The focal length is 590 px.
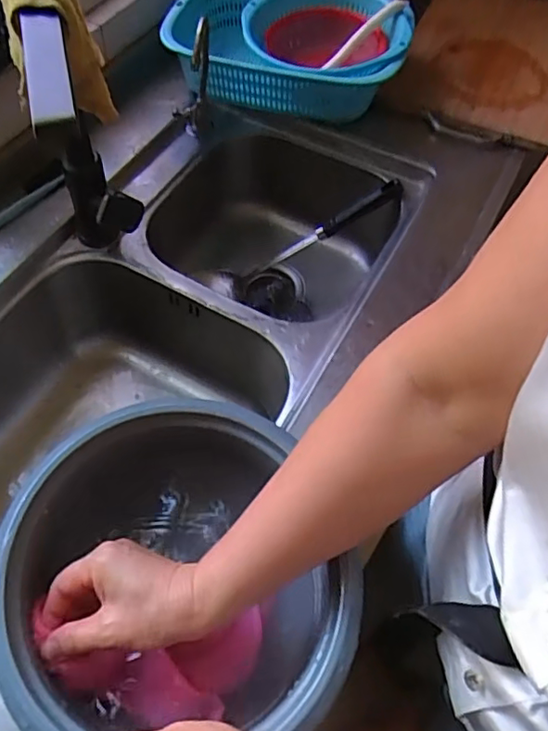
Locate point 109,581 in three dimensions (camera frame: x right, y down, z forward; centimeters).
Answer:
(-11.3, 14.5, 40.2)

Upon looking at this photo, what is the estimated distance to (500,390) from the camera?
1.020 feet

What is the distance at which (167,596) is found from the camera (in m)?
0.397

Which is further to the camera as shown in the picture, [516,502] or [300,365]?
[300,365]

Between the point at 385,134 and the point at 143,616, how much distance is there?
0.758 metres

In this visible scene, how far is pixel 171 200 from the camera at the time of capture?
0.871 m

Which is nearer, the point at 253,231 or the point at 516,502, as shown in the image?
the point at 516,502

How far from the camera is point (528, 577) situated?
315mm

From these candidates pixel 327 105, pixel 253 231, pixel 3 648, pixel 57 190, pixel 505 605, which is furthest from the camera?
pixel 253 231

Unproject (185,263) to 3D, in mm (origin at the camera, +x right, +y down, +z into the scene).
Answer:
(-150, -173, 965)

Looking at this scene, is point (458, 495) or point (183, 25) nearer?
point (458, 495)

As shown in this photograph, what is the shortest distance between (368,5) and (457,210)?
0.356 m

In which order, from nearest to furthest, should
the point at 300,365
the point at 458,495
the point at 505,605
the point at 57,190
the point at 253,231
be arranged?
the point at 505,605
the point at 458,495
the point at 300,365
the point at 57,190
the point at 253,231

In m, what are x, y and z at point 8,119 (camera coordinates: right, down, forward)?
(-0.342, -0.318, 0.703)

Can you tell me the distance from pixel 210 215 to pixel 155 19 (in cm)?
32.5

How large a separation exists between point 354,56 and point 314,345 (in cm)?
44.4

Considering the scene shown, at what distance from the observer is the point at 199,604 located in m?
0.391

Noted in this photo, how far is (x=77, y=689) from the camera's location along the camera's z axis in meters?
0.424

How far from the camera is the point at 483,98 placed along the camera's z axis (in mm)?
885

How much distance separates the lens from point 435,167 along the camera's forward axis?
0.796 metres

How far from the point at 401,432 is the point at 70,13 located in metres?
0.393

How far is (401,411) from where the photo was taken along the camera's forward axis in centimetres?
35.7

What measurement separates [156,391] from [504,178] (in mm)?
573
